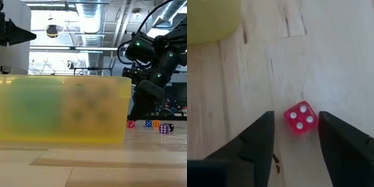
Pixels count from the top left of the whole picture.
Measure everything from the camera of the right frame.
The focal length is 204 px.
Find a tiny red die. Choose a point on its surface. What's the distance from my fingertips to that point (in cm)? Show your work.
Where the fingertips would meet: pixel (297, 118), depth ≈ 10.9 cm
Tiny red die: pixel (300, 119), depth ≈ 10.6 cm
Ahead = object depth - fingertip depth = 10.6 - 10.9 = -0.3 cm
Right of the fingertips ≈ 0.1 cm
Down from the fingertips ≈ 0.0 cm
Straight-line distance = sqrt(ahead^2 + right^2 + down^2) = sqrt((-0.3)^2 + 0.1^2 + 0.0^2) = 0.3 cm
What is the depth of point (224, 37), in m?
0.12
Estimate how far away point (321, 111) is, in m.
0.10
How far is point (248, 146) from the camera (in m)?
0.07
